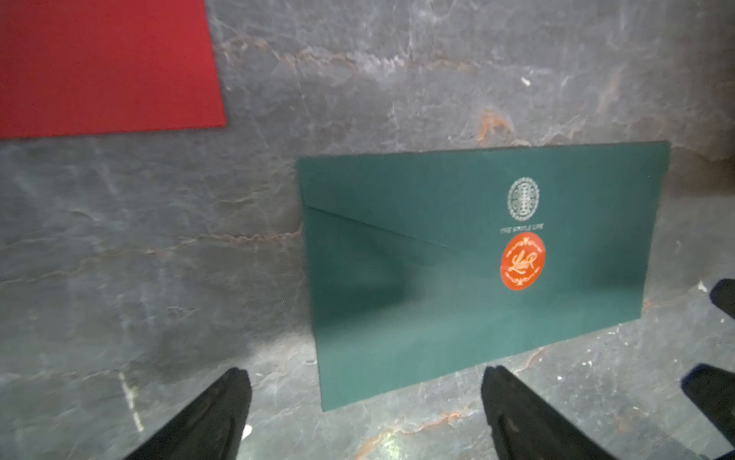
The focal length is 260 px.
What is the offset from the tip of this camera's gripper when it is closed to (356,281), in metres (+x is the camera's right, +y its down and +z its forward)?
(-0.004, -0.030, 0.021)

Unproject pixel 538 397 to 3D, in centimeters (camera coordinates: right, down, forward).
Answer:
(5.0, 4.4, 7.4)

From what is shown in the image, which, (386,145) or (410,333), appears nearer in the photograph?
(386,145)

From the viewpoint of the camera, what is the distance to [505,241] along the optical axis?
0.136 meters

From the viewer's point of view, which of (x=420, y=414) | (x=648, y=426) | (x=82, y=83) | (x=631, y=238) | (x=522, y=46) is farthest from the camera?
(x=648, y=426)

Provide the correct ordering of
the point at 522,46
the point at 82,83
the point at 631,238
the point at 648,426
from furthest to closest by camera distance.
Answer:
the point at 648,426
the point at 631,238
the point at 522,46
the point at 82,83

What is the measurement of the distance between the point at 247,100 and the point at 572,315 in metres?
0.208

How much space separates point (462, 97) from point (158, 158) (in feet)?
0.397

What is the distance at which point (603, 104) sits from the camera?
137mm

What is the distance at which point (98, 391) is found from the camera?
96 millimetres

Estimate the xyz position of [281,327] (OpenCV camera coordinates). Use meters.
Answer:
(-0.036, 0.039, 0.111)

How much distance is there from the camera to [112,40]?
0.078m

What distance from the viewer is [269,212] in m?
0.101

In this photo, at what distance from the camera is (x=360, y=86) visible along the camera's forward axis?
0.332 feet

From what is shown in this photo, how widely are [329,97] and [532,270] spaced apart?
0.448 ft

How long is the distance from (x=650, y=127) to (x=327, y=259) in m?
0.198

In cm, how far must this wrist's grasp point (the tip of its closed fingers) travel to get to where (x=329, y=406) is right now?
4.5

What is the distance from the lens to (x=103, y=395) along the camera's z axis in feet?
0.318

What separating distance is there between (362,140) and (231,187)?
5.3 centimetres

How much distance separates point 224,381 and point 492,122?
14.5 cm

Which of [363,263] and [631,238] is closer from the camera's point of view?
[363,263]

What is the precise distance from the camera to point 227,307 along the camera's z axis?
0.339 ft

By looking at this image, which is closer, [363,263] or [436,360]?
[363,263]

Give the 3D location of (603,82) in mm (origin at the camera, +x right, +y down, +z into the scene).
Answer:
(125, -73, 134)

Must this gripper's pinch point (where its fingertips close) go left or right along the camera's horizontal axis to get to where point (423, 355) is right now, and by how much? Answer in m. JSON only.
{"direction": "right", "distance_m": 0.031}

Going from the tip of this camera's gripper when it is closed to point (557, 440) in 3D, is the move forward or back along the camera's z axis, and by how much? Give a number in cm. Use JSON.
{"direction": "back", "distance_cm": 3.5}

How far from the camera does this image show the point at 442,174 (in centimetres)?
11.8
